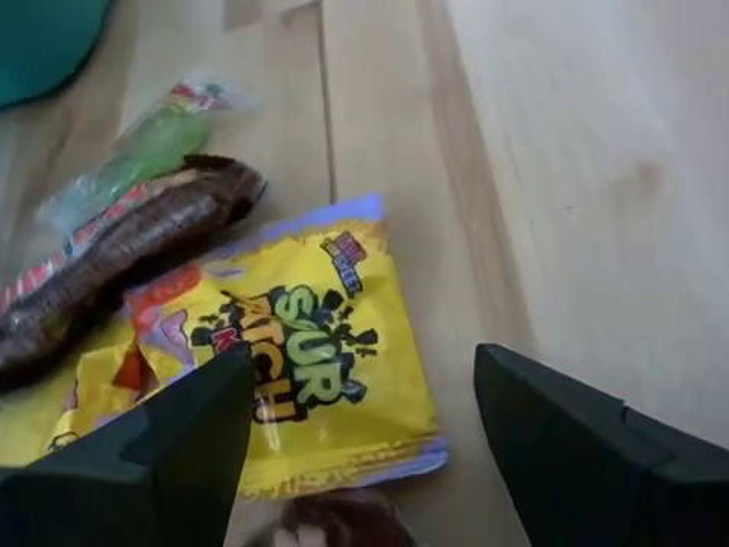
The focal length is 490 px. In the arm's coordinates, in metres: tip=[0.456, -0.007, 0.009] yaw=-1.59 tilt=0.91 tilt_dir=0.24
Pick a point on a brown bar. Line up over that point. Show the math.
Brown bar: at (107, 263)
Spot straight below the gripper: (367, 363)
Gap right in the image ≈ -0.068 m
Gap up in the image ≈ 0.032 m
Image right, in the arm's axes = (cos(yaw), sin(yaw)) = (cos(-1.59), sin(-1.59)) = (-0.019, -1.000)
Image up, in the arm's axes = (-sin(yaw), cos(yaw)) = (1.000, -0.019)
Move = gap right × image right + gap up × image up = -0.068 × (-0.019, -1.000) + 0.032 × (1.000, -0.019) = (0.033, 0.067) m
Target = tip + move = (0.456, -0.007) + (0.033, 0.067) = (0.489, 0.060) m
Distance to move = √(0.033² + 0.067²) = 0.075 m
Lined up to begin with (within 0.02 m)? 0.075 ≥ 0.02, so no
